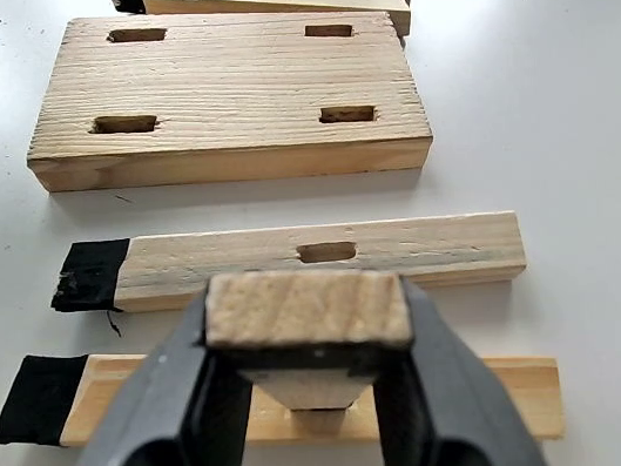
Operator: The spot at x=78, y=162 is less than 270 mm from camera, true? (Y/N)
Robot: Y
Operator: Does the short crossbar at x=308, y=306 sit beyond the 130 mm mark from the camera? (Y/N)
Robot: N
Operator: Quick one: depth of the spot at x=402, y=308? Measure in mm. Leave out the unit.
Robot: 64
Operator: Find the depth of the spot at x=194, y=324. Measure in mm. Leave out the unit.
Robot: 71
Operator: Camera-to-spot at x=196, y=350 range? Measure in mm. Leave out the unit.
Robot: 65
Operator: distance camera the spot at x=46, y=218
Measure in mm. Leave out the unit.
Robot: 209
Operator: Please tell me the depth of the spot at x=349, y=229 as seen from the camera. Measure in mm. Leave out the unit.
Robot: 177
